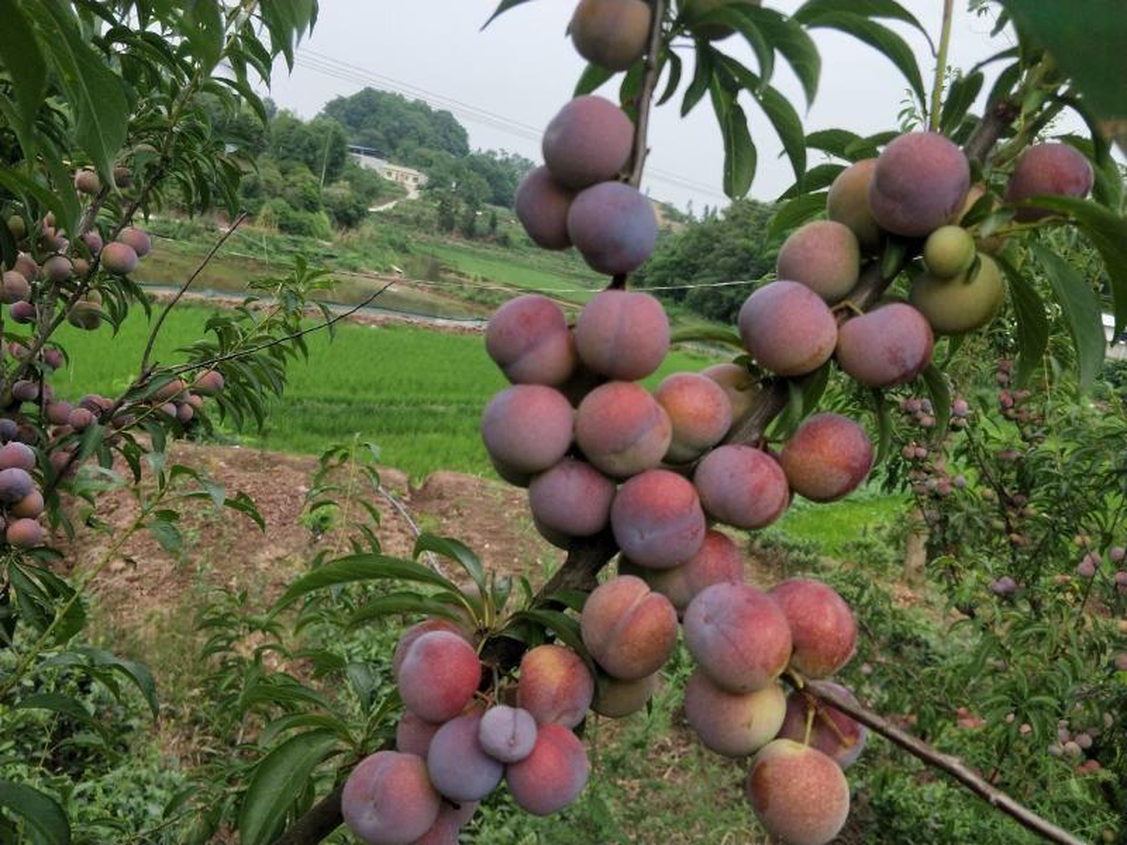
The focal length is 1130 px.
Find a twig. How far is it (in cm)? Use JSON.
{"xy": [276, 341], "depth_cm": 105.8}
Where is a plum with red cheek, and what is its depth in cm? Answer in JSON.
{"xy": [737, 637], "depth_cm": 42.1}
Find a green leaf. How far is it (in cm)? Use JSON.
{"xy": [361, 575], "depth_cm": 52.6}
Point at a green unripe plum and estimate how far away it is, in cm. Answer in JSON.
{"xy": [960, 299], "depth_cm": 46.7}
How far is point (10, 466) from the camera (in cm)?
93.0
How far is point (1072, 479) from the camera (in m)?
1.338
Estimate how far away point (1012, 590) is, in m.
1.426
